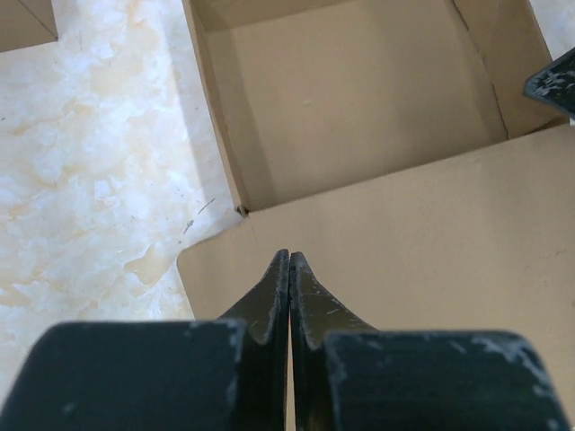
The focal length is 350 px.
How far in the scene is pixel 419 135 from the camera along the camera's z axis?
31.7 cm

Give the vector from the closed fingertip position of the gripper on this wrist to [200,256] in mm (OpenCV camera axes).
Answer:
(-67, 10, 103)

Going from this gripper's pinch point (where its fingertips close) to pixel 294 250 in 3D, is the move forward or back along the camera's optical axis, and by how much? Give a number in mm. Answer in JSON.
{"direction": "forward", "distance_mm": 93}

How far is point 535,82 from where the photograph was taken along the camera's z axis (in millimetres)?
240

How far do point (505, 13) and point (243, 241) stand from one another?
28.7 cm

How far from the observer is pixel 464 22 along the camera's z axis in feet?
1.106

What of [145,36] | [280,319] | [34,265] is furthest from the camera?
[145,36]

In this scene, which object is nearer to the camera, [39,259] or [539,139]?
[539,139]

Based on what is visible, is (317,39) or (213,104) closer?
(213,104)

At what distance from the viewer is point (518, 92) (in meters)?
0.297

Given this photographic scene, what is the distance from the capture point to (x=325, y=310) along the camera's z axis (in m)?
0.086

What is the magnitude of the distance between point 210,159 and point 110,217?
3.85 inches

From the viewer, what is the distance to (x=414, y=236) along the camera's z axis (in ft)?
0.789

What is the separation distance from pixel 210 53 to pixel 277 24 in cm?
6.9

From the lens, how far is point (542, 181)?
24.9 centimetres

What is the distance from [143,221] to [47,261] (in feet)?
0.280

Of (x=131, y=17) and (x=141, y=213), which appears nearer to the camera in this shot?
(x=141, y=213)

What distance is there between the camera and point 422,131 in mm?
318

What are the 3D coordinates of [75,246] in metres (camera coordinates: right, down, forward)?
(-0.182, 0.026, 0.292)

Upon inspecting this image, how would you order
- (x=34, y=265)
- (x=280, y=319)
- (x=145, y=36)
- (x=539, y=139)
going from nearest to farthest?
(x=280, y=319), (x=539, y=139), (x=34, y=265), (x=145, y=36)

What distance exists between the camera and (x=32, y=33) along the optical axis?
0.997 ft

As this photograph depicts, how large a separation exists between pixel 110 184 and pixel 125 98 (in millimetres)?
80

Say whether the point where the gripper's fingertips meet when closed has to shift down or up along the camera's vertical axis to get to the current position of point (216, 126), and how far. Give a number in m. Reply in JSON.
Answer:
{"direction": "up", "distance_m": 0.089}

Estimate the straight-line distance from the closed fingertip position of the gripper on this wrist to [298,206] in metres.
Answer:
0.100

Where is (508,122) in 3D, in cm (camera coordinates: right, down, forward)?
(19.7, -8.5, 31.6)

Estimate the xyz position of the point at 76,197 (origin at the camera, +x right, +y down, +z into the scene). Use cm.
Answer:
(-18.5, -1.6, 29.8)
